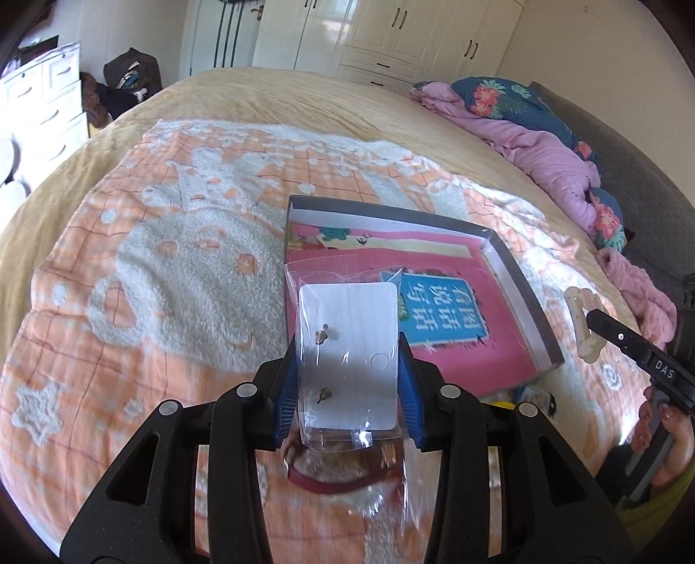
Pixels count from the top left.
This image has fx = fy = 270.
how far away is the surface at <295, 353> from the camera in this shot approximately 0.10 m
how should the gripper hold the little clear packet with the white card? Hold it lightly by the card's edges so the small pieces on the front don't get bent.
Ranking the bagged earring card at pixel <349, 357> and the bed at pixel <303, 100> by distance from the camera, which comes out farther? the bed
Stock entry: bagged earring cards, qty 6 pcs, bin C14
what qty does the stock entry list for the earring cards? 6 pcs
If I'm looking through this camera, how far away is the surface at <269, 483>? approximately 0.13 m
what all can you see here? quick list A bed with a peach and white blanket, an open box with a pink inside, a clear bag with a white card, a pink quilt, white cabinets, and black grippers, one of them held by a hand.
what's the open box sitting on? the patterned blanket on the bed
